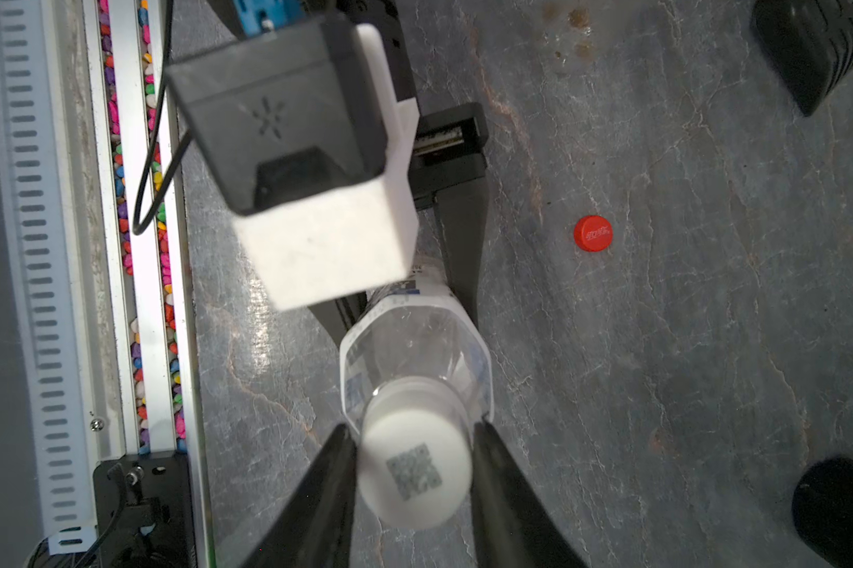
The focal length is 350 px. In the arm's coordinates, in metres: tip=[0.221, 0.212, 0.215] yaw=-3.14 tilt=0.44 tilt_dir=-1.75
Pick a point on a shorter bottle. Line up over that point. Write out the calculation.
Shorter bottle: pixel (423, 458)
Going straight down, the gripper lands at: (412, 447)
Gap right in the image: about 0.002 m
Gap up in the image: about 0.002 m
Image right, in the arm's axes = (cos(yaw), sin(yaw)) = (cos(-3.14), sin(-3.14)) = (-1.000, -0.002)
Image up, in the arm's axes = (-sin(yaw), cos(yaw)) = (0.002, -1.000)
Move = gap right * image right + gap up * image up = 0.002 * (-1.000, -0.002) + 0.002 * (0.002, -1.000) = (-0.002, -0.002) m
Target = tip + move = (0.221, 0.212) + (-0.002, -0.002) = (0.219, 0.210) m
Length of the move = sqrt((-0.002)^2 + (-0.002)^2) = 0.003 m
Already lined up (within 0.02 m)? 0.003 < 0.02, so yes
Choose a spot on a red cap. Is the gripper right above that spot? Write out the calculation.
Red cap: pixel (592, 231)
Going straight down, the gripper lands at: (412, 447)
Gap right in the image: about 0.169 m
Gap up in the image: about 0.058 m
Image right, in the arm's axes = (cos(yaw), sin(yaw)) = (cos(-3.14), sin(-3.14)) = (-1.000, -0.002)
Image up, in the arm's axes = (-sin(yaw), cos(yaw)) = (0.002, -1.000)
Move = gap right * image right + gap up * image up = 0.169 * (-1.000, -0.002) + 0.058 * (0.002, -1.000) = (-0.169, -0.058) m
Target = tip + move = (0.221, 0.212) + (-0.169, -0.058) = (0.052, 0.154) m
Length of the move = sqrt((-0.169)^2 + (-0.058)^2) = 0.179 m
Lined up (within 0.02 m)? 0.179 >= 0.02, so no
